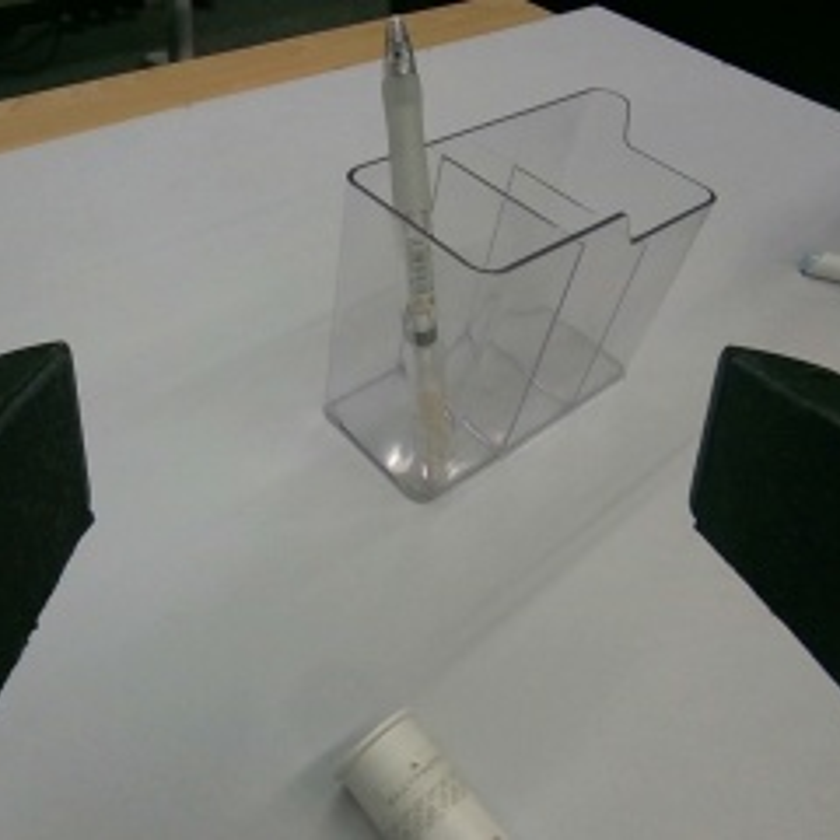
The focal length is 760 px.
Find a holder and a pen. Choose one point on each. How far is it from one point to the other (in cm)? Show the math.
Holder: at (568, 278), depth ≈ 22.7 cm
Pen: at (400, 68), depth ≈ 21.8 cm
Difference across the image ≈ 7.8 cm
Depth difference = 22.7 - 21.8 = 0.9 cm
Distance = √(difference across the image² + depth difference²) = √(7.8² + 0.9²) = 7.9 cm
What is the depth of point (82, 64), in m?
1.96
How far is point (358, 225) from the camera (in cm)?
22.9
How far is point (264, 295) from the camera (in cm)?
34.5
